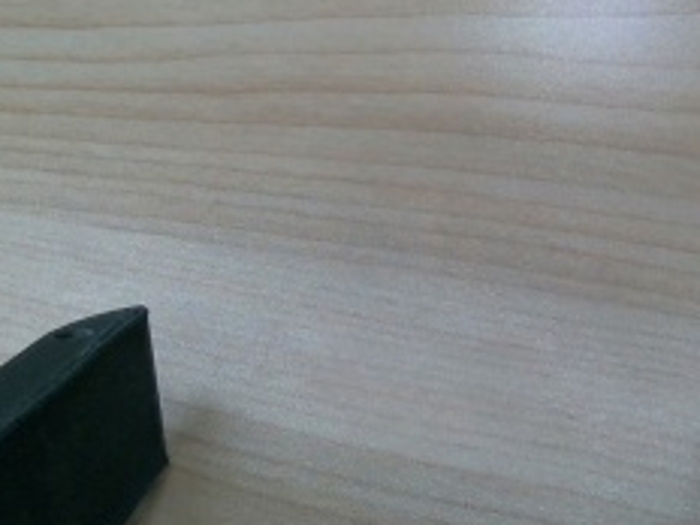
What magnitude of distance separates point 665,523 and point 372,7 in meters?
0.12

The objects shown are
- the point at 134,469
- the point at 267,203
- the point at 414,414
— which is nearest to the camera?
the point at 134,469

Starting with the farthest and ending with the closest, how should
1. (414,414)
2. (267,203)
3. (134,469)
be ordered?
(267,203) → (414,414) → (134,469)

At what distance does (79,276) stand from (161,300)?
1.6 centimetres

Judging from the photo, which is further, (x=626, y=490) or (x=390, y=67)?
(x=390, y=67)

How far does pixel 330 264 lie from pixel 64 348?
0.05 metres

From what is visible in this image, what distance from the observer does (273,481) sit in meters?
0.10

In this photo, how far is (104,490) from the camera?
0.256 feet

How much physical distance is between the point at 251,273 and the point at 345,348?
0.88 inches

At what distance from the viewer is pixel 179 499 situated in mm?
102

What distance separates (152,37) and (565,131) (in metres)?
0.09

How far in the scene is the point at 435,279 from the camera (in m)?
0.12

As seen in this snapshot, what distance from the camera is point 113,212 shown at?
0.416ft

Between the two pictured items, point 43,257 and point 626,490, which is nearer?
point 626,490

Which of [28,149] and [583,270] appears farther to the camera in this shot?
[28,149]

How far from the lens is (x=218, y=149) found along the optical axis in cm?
13.2

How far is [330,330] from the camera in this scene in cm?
11.3

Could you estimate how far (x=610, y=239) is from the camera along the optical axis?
0.381 feet

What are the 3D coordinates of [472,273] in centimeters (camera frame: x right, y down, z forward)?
(2.2, 0.2, 11.5)

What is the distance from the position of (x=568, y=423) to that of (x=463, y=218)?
0.04 metres

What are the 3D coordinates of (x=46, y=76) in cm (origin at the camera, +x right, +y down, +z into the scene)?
(-6.1, -3.8, 14.3)

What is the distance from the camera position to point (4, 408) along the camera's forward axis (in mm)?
66

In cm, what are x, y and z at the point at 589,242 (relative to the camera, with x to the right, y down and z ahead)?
(4.4, -0.4, 11.6)
